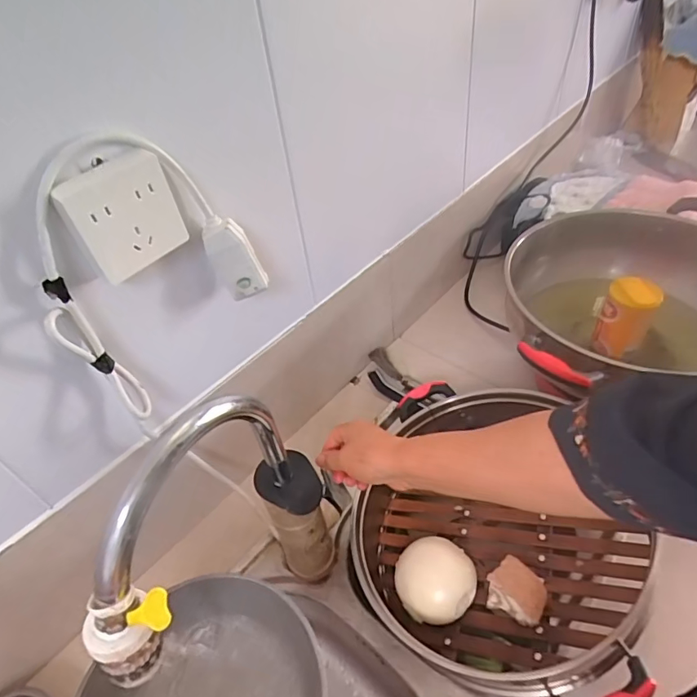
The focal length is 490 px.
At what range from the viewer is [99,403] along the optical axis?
1.636 feet

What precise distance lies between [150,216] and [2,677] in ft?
1.719

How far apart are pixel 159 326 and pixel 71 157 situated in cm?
18.7

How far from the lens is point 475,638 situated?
558 millimetres

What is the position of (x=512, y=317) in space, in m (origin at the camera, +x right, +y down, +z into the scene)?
(0.232, -0.043, 0.689)

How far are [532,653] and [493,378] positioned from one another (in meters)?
0.409

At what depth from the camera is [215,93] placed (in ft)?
1.778

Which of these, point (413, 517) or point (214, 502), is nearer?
point (413, 517)

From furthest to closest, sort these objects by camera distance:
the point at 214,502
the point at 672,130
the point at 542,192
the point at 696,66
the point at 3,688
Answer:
the point at 672,130 > the point at 696,66 > the point at 542,192 > the point at 214,502 > the point at 3,688

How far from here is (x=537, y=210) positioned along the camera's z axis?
2.990 ft

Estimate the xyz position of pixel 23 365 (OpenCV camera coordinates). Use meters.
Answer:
(-0.286, 0.015, 0.426)

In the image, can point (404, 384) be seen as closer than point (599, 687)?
No

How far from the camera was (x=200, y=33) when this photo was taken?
1.666 ft

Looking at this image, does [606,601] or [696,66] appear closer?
[606,601]

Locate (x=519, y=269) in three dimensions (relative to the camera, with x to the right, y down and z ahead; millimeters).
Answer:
(265, -122, 753)

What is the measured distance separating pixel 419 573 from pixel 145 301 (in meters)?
0.441

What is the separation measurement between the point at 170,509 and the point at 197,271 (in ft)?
1.377

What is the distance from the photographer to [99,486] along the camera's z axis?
0.541 meters

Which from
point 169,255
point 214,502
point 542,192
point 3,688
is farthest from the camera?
point 542,192

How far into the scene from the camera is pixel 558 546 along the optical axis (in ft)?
1.929

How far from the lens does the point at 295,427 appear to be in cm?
81.2

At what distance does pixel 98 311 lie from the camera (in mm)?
454

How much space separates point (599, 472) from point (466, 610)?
12.90 inches
